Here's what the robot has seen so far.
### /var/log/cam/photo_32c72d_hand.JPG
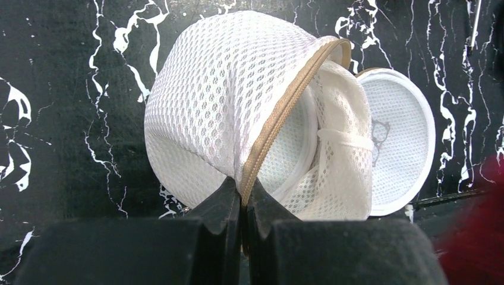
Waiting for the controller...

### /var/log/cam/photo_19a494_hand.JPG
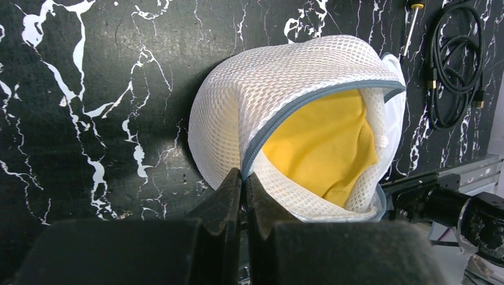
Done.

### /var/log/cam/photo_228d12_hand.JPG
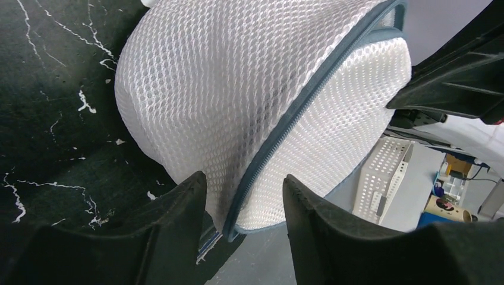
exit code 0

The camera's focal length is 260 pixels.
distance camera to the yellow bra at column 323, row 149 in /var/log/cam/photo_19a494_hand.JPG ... 21.6 centimeters
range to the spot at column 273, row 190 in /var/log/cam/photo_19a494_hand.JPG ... 16.5 centimeters
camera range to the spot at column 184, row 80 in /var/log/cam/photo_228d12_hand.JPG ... 14.1 centimeters
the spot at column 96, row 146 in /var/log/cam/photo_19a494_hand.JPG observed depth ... 20.2 centimeters
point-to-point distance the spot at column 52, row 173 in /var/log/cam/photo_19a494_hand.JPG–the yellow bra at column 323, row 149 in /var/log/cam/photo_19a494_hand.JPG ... 21.4 centimeters
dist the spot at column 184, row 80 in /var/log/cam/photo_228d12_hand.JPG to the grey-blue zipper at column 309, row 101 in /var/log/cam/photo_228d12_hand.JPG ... 7.1 centimeters
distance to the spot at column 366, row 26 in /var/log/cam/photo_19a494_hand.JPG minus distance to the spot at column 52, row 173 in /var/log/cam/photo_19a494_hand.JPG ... 12.2 centimeters
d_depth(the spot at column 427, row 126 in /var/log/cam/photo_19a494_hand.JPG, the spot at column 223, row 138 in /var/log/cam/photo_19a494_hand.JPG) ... 26.1 centimeters
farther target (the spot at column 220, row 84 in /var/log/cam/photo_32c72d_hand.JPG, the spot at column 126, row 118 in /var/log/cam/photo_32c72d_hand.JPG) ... The spot at column 126, row 118 in /var/log/cam/photo_32c72d_hand.JPG
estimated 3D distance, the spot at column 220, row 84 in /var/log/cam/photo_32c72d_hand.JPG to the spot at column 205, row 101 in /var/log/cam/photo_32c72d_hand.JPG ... 1.0 centimeters
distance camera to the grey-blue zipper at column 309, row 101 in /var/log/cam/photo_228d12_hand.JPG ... 10.8 centimeters
